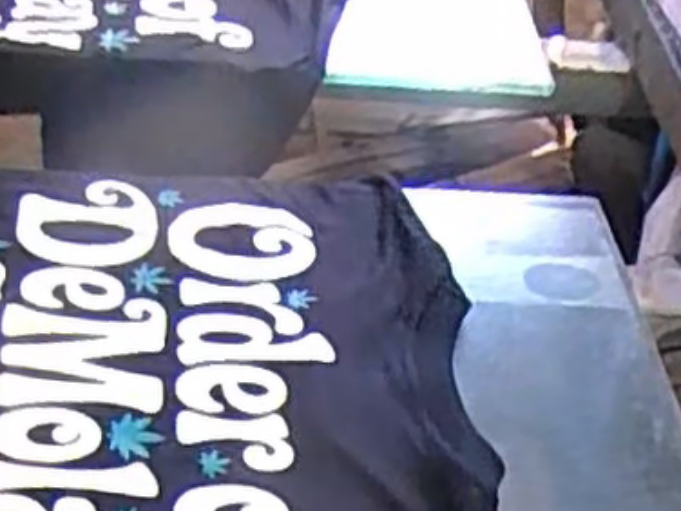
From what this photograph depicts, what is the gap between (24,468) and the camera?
0.67 m

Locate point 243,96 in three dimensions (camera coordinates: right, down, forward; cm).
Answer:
(-8.7, -14.1, 104.2)

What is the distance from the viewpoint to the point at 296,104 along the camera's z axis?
104.2 centimetres

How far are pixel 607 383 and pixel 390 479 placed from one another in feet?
0.64

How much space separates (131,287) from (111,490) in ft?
0.57

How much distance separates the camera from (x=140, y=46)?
103.1 centimetres

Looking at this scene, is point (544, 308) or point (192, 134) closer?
point (544, 308)

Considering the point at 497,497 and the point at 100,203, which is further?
the point at 100,203

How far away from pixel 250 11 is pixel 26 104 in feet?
0.74

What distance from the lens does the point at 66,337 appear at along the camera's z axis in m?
0.75

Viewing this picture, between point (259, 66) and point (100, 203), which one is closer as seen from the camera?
point (100, 203)

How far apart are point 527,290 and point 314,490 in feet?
0.89

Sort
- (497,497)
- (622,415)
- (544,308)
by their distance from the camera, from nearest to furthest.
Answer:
(497,497) < (622,415) < (544,308)

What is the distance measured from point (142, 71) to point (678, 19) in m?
0.53

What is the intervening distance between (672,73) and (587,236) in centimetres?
27.2

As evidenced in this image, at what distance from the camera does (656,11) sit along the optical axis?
46.46 inches

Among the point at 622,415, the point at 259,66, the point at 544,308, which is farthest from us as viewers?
the point at 259,66

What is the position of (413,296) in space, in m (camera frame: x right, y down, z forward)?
(0.050, 0.029, 0.823)

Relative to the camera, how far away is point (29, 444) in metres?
0.68

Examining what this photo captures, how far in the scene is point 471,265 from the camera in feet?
2.92

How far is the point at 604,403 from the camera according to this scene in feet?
2.60

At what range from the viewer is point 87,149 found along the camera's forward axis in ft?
3.54

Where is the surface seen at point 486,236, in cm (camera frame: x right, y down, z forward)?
(10.9, -1.4, 90.2)
